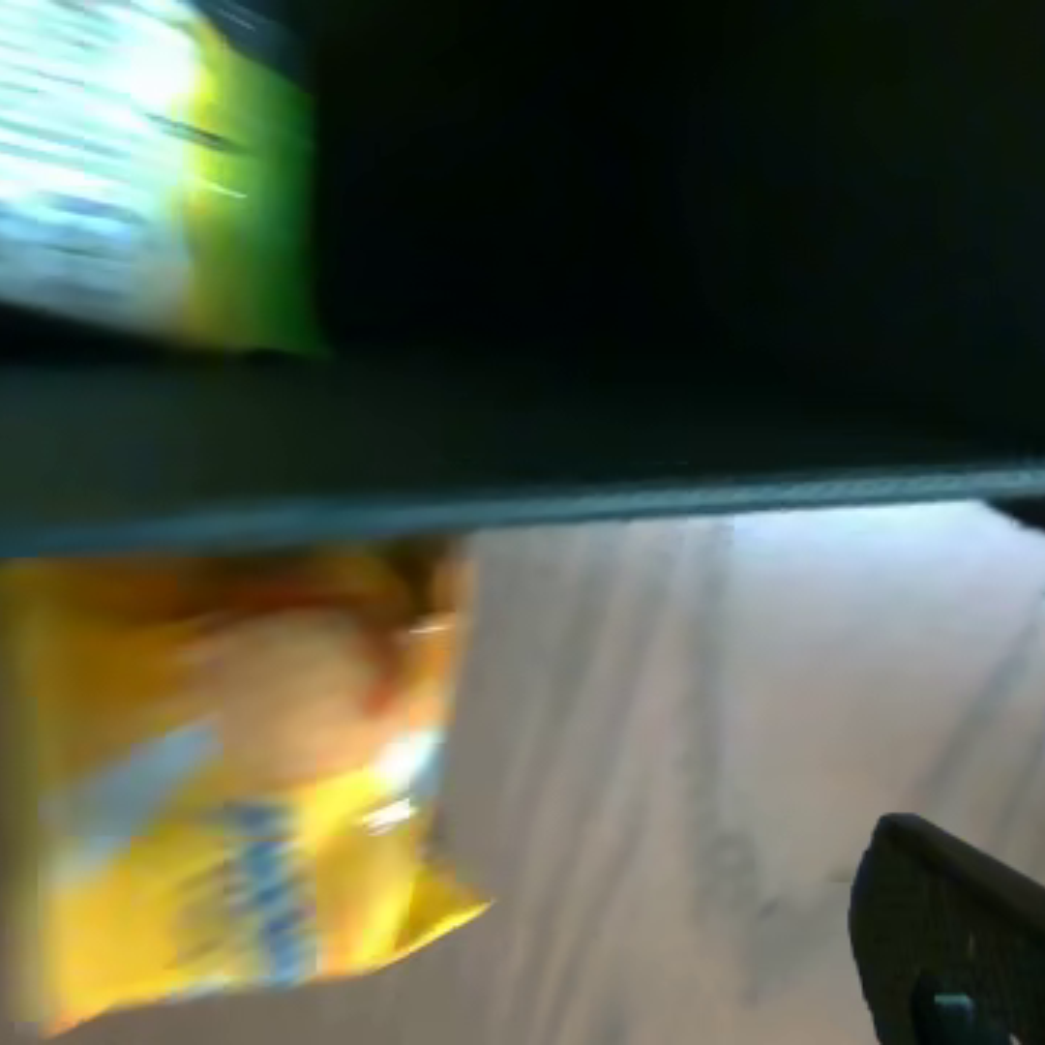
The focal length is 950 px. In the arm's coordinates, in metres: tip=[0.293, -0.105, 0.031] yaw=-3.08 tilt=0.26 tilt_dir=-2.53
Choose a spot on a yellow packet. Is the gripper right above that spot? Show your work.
Yellow packet: pixel (213, 698)
Going straight down, the gripper lands at: (376, 766)
Error right in the picture ≈ -0.018 m
Error up in the picture ≈ 0.011 m
Picture right, in the arm's axes = (cos(yaw), sin(yaw)) = (cos(-3.08), sin(-3.08)) = (-0.998, -0.062)
Picture up, in the arm's axes = (-sin(yaw), cos(yaw)) = (0.062, -0.998)
Move = error right * picture right + error up * picture up = -0.018 * (-0.998, -0.062) + 0.011 * (0.062, -0.998) = (0.019, -0.010) m
New position = tip + move = (0.293, -0.105) + (0.019, -0.010) = (0.312, -0.115) m
Distance to move = sqrt(0.019^2 + (-0.010)^2) = 0.021 m
Lined up (within 0.02 m)? 0.021 >= 0.02, so no
